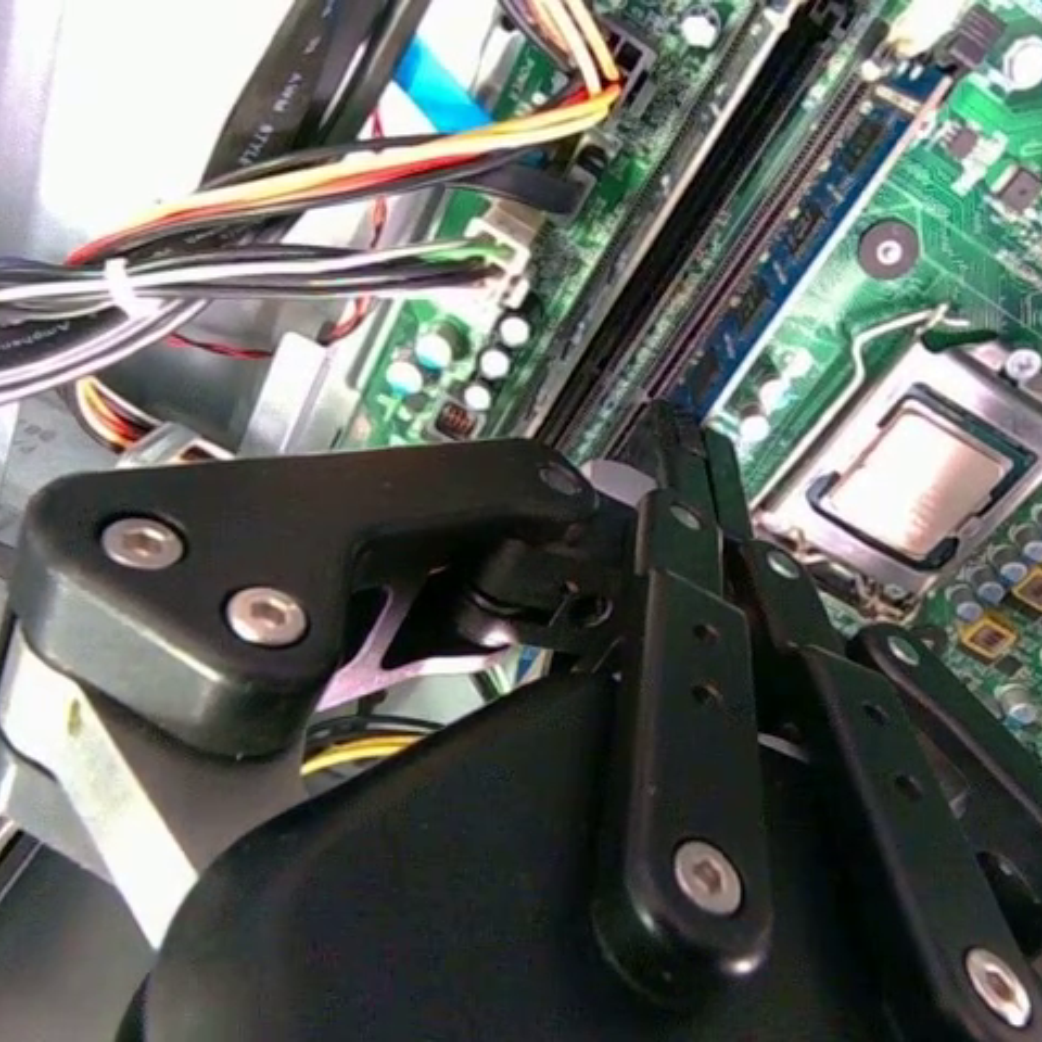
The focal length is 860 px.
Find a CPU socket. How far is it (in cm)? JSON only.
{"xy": [919, 465], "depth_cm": 19.2}
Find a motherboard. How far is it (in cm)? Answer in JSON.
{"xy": [977, 287], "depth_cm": 17.5}
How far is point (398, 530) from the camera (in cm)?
9.2
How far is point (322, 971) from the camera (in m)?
0.05
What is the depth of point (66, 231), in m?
0.20
